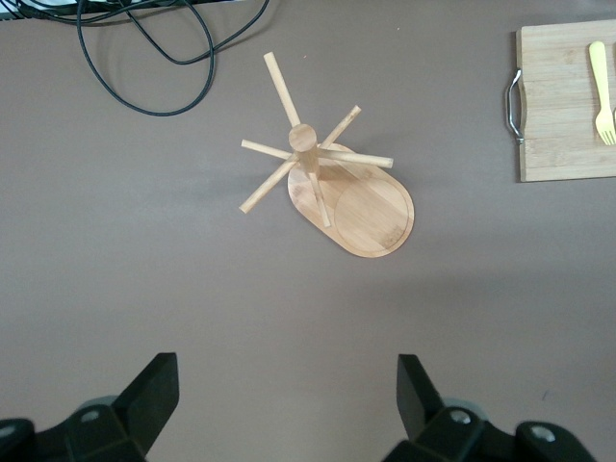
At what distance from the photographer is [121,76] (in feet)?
2.01

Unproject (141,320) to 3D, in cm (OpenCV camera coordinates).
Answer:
(-28.9, 14.5, 63.3)

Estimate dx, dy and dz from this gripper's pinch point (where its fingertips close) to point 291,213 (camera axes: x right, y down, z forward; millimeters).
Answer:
(-22, -98, 452)

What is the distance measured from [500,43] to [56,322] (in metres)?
0.87

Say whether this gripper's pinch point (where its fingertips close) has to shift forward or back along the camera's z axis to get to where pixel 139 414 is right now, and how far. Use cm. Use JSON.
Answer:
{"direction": "back", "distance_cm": 4.7}

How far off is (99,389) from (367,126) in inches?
25.17

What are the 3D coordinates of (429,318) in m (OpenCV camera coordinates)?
(0.198, 0.138, 0.620)

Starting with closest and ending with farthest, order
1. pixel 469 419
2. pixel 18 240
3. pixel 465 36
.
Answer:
pixel 469 419 → pixel 465 36 → pixel 18 240

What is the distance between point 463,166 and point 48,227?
27.61 inches

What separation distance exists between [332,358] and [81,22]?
0.69 m

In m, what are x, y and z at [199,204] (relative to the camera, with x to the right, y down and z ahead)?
(-0.185, -0.051, 0.620)

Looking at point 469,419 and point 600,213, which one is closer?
point 469,419

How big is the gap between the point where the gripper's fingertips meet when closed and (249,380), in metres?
0.52

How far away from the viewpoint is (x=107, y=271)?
0.63 metres

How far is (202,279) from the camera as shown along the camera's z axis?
62.7 centimetres

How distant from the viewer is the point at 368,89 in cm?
60.2

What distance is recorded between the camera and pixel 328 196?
0.60 metres

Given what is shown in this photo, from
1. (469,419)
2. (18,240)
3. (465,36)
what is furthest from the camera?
(18,240)

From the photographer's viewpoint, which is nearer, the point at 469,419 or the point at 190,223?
the point at 469,419

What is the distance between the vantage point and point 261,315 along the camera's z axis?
2.059 feet

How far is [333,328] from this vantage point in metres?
0.62

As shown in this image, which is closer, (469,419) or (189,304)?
(469,419)

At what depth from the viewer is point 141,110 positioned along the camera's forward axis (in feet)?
2.01

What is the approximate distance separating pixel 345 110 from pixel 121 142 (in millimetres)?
374

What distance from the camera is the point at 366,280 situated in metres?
0.62

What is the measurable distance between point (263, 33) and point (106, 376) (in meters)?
0.64

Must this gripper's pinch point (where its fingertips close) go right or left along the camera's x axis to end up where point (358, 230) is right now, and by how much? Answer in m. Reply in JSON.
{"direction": "right", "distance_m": 0.087}
